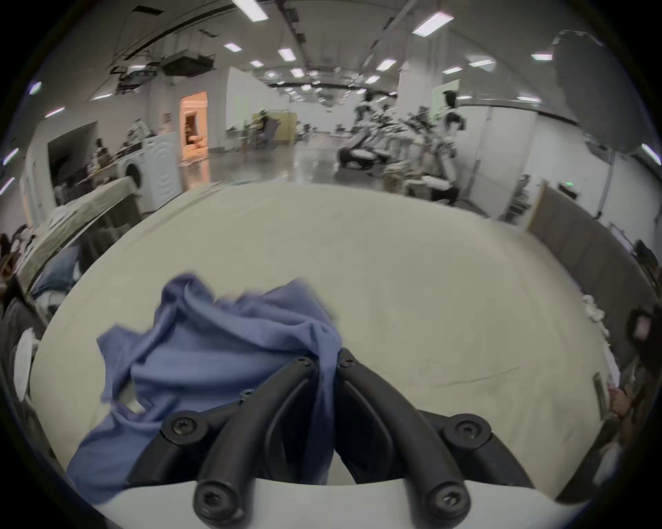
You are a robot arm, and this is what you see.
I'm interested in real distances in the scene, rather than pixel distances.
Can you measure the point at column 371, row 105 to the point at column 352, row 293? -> 380.3 cm
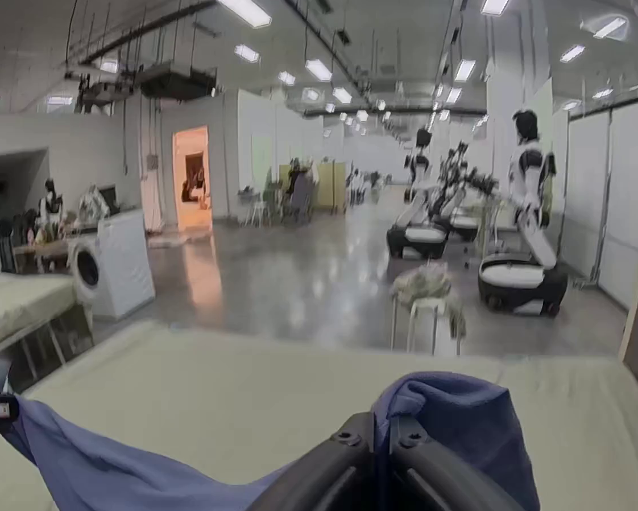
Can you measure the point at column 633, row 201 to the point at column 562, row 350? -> 154.3 cm
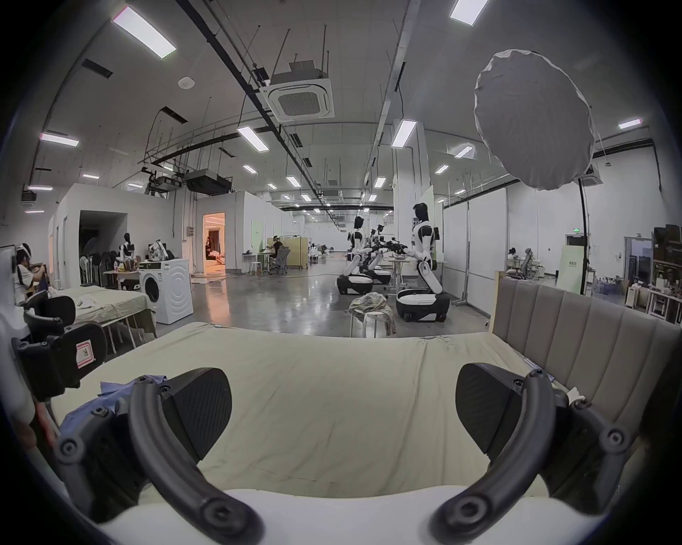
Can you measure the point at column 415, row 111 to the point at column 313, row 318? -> 641.7 cm
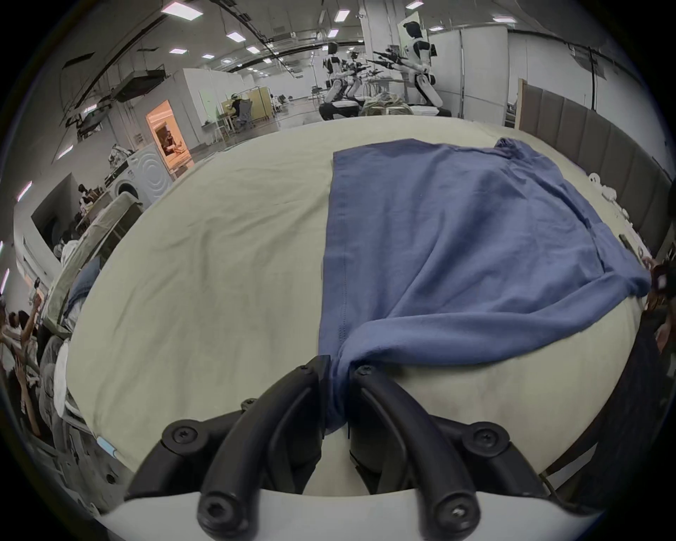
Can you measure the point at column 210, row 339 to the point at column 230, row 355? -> 3.2 cm
